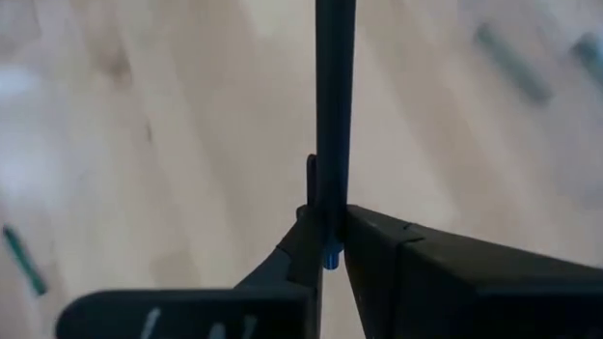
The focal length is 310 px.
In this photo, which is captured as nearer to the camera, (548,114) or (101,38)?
(548,114)

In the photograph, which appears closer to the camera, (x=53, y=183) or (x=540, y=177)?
(x=540, y=177)

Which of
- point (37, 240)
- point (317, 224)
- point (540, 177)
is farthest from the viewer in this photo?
point (37, 240)

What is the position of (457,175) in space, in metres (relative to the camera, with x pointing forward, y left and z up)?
(0.270, -0.135, -0.005)

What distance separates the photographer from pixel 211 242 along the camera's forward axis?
0.299 m

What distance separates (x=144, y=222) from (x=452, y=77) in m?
0.327

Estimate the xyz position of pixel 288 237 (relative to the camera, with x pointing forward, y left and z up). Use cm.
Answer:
(8.0, 0.3, -1.7)

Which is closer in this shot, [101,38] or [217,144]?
[217,144]

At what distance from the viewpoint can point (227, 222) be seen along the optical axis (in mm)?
299

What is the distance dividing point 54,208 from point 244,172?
0.711 ft

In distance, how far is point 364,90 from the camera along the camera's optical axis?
29.7 centimetres

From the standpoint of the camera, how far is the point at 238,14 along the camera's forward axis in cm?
33.4

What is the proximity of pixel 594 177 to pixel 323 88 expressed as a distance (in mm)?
287

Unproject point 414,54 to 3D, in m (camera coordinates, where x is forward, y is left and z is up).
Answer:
(0.294, -0.106, 0.108)

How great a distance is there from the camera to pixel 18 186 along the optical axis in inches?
13.74

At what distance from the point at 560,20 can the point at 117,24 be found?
1.491 feet

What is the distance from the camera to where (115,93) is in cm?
34.6

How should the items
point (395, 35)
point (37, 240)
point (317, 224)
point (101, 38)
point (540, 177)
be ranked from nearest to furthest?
1. point (317, 224)
2. point (540, 177)
3. point (395, 35)
4. point (37, 240)
5. point (101, 38)

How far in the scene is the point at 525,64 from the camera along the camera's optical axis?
274mm

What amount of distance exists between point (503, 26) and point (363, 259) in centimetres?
30.5

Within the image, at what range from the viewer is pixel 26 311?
0.322 meters

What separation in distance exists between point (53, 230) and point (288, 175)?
261 millimetres

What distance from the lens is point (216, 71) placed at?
328 millimetres
